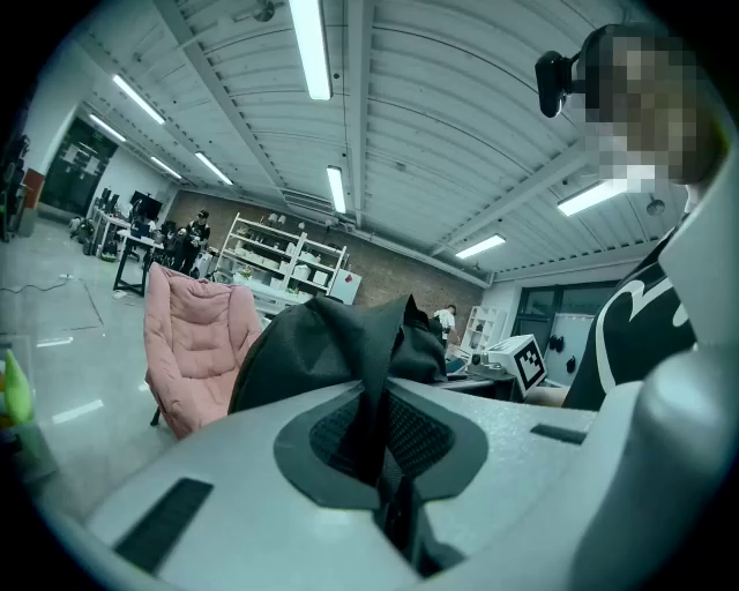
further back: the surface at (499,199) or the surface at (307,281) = the surface at (307,281)
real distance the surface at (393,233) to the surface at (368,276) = 1.3m
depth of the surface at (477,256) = 3.8m
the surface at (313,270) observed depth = 3.9m
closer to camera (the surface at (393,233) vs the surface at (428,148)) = the surface at (428,148)
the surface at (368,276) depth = 4.4m
